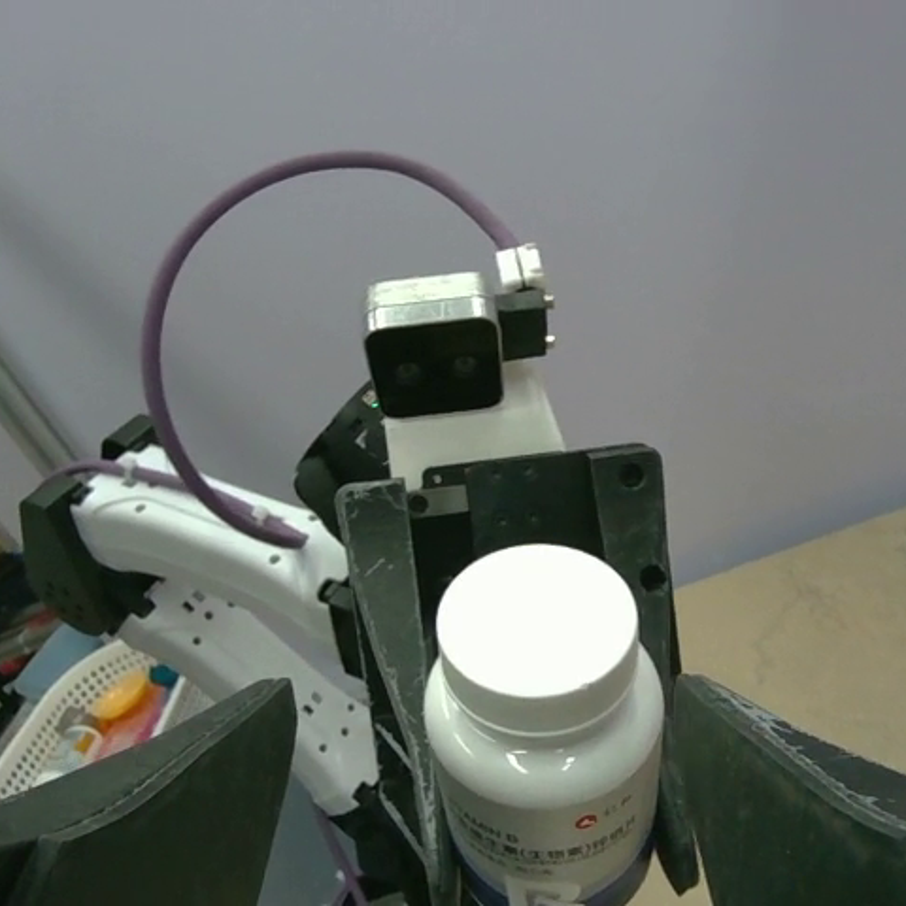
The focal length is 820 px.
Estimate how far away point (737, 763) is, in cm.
10.1
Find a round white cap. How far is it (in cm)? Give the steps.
Position in the image: (535, 608)
Edge pixels: (438, 639), (637, 639)
Apparent span = 637 - 438 = 199 px
Physical span ~ 3.7 cm
Distance from the camera = focal length * physical span / apparent span = 820 * 3.7 / 199 = 15.2 cm
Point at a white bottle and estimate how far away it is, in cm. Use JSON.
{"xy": [540, 706], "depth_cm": 14.3}
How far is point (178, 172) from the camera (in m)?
0.67
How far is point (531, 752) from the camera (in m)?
0.15
